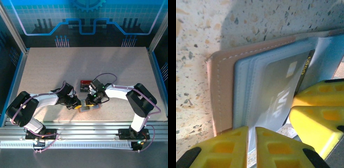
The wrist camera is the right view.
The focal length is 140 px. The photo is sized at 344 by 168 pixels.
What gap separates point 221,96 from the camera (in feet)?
0.213

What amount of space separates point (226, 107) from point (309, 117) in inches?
2.38

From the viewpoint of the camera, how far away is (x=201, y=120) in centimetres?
7.4

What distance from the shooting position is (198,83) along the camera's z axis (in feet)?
0.199

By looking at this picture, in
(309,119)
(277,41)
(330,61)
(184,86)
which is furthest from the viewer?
(330,61)

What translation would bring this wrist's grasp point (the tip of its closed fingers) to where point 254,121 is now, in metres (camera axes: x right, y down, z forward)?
(0.002, -0.008, 0.002)

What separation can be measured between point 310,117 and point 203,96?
73 mm

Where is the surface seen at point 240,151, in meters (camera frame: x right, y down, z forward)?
(-0.009, 0.030, 0.061)

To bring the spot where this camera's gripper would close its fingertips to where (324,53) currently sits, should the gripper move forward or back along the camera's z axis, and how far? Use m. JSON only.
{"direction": "forward", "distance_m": 0.026}

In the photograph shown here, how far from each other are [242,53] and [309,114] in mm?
68

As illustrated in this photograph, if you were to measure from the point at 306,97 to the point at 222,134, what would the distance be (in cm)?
7.9

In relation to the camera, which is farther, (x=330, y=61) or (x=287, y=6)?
(x=330, y=61)

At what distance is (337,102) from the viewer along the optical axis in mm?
116

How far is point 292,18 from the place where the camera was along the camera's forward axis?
82 mm

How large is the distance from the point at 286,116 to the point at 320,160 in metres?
0.080

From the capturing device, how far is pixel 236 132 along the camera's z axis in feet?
0.260

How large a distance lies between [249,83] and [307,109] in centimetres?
5.8

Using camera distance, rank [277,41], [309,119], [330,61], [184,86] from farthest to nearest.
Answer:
1. [330,61]
2. [309,119]
3. [277,41]
4. [184,86]

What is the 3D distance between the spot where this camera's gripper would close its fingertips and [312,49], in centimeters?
7.3

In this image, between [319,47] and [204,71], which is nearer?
[204,71]

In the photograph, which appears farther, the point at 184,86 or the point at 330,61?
the point at 330,61

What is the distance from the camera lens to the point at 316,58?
113mm

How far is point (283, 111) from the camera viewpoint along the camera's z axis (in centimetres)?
12.1

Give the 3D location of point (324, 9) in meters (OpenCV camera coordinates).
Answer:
(0.046, -0.053, 0.100)

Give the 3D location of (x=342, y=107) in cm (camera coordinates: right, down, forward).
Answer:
(5.8, 1.7, 9.9)

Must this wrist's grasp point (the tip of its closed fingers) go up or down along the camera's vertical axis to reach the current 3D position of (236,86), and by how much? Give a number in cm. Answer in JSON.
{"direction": "up", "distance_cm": 3.3}

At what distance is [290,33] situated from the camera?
8.7cm
